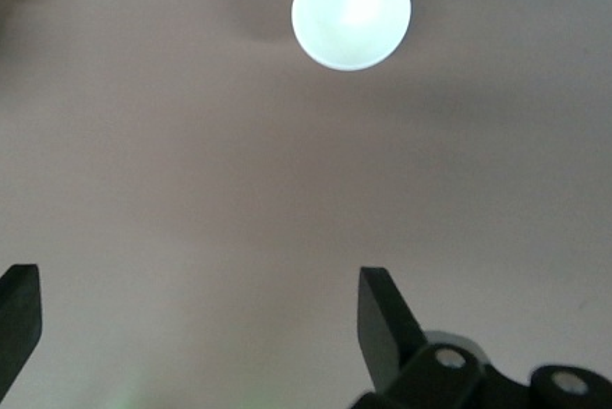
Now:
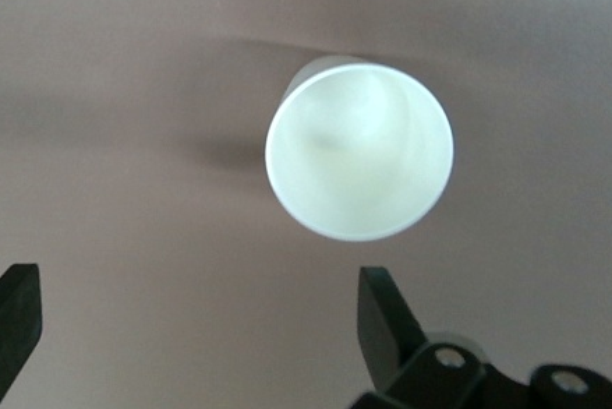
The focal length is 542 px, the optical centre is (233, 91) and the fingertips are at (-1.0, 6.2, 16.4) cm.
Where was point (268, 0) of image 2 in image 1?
out of view
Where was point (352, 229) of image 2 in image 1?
[346, 60]
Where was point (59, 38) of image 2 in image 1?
out of view
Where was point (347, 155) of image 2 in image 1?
[345, 21]
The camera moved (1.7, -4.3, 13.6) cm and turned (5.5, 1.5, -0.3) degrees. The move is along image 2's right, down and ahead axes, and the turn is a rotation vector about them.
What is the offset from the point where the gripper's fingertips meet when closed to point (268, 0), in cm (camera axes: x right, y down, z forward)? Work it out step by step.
Same point in image 1: out of view, so can't triangulate
Estimated depth ≈ 29.2 cm
Right of the camera = (x - centre x) × depth / focal length = (268 - 233) × 29.2 / 542 = 1.9 cm
Down from the camera = (y - centre y) × depth / focal length = (0 - 91) × 29.2 / 542 = -4.9 cm
From the fingertips = (right, down, depth) - fingertips = (1.9, -4.9, 29.2) - (-1.0, 6.2, 16.4) = (2.9, -11.1, 12.8) cm
If I closed now, would that point be between the fingertips? no
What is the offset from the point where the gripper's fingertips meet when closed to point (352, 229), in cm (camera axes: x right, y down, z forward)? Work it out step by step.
Same point in image 1: (346, 60)
Lens distortion: small
Without the rotation = (346, 60) rotated by (-5.5, -1.5, 0.3) degrees = (331, 113)
Disparity in y = 113 - 229 = -116 px
Pixels from centre = 113 - 91 = 22 px
Depth = (focal length × move down - pixels from centre × move ahead) / disparity = (542 × (-4.3) - 22 × 13.6) / (-116) = (-2330.6 - 299.2) / (-116) = -2629.8 / (-116) = 22.7 cm
Right of the camera = (x - centre x) × depth / focal length = (352 - 233) × 22.7 / 542 = 5.0 cm
Down from the camera = (y - centre y) × depth / focal length = (229 - 91) × 22.7 / 542 = 5.8 cm
From the fingertips = (right, down, depth) - fingertips = (5.0, 5.8, 22.7) - (-1.0, 6.2, 16.4) = (6.0, -0.4, 6.3) cm
If I closed now, would that point be between the fingertips? no
